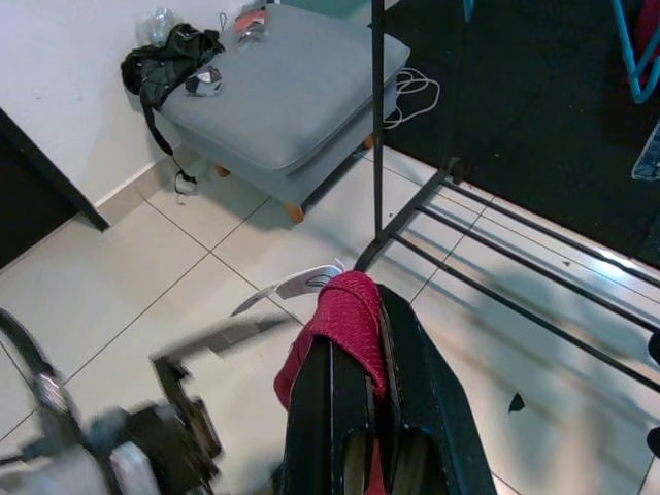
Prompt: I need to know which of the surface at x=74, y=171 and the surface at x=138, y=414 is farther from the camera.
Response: the surface at x=74, y=171

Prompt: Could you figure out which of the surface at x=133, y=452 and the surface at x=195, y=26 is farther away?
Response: the surface at x=195, y=26

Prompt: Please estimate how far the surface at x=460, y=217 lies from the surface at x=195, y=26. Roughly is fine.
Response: ~886 mm

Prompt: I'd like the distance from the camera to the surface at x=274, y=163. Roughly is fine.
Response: ~885 mm

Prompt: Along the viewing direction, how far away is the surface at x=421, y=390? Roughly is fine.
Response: ~70 mm

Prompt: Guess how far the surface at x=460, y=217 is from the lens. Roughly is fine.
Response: ~1105 mm

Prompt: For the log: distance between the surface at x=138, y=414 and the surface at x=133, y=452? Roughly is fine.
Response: ~28 mm

